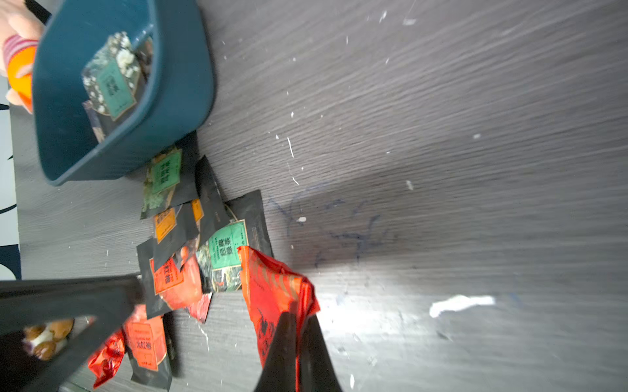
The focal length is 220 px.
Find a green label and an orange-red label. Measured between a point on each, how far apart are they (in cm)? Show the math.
Green label: at (118, 97), depth: about 22.7 cm
Orange-red label: at (166, 218), depth: about 22.9 cm
Difference in the image plane: about 12.7 cm
Depth difference = 22.9 - 22.7 = 0.2 cm
Straight-line distance = sqrt(difference in the image plane^2 + depth difference^2) = sqrt(12.7^2 + 0.2^2) = 12.7 cm
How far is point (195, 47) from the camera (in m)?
0.20
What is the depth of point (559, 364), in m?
0.11
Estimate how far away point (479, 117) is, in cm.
12.5
